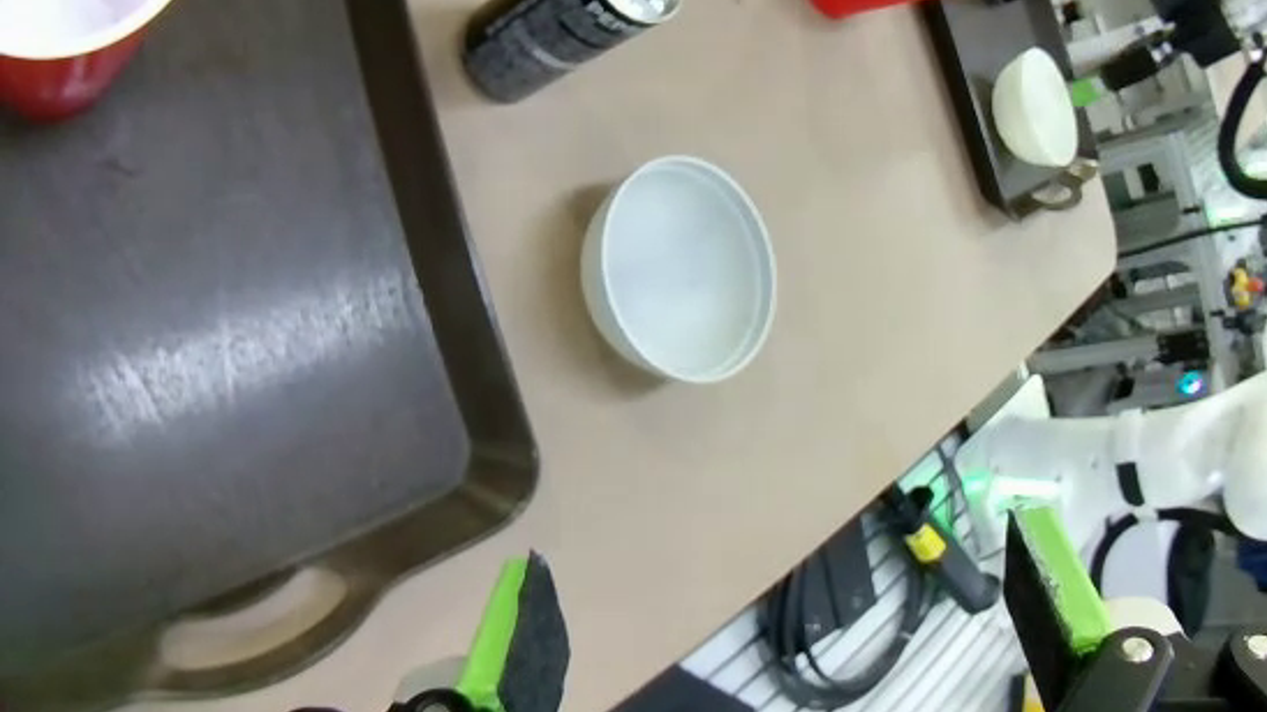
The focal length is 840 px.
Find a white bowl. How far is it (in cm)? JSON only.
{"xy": [676, 257], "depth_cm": 45.8}
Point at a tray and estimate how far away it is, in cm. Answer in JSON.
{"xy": [260, 401], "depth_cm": 30.5}
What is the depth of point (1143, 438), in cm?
81.0
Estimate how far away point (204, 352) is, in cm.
29.0
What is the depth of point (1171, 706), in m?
0.080
